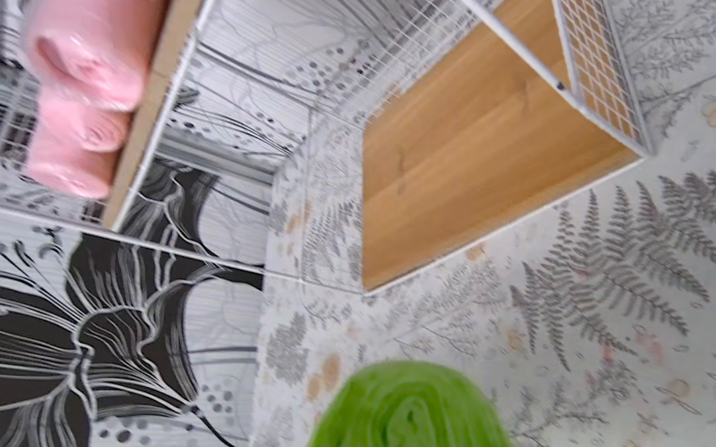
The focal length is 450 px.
Input: Say which is nearer to the lens: the point at (236, 251) or the point at (77, 403).
Output: the point at (77, 403)
Input: Say which is nearer to the lens: the point at (711, 49) or the point at (135, 280).
Output: the point at (711, 49)
Input: Say which is nearer to the lens: the point at (521, 300) or the point at (703, 182).
Output: the point at (703, 182)
Input: Say whether the point at (640, 352) is located less than 0.42 m from the camera that shot this.
Output: yes
Input: What distance separates the point at (236, 251) from the point at (640, 352)?
Output: 0.668 m
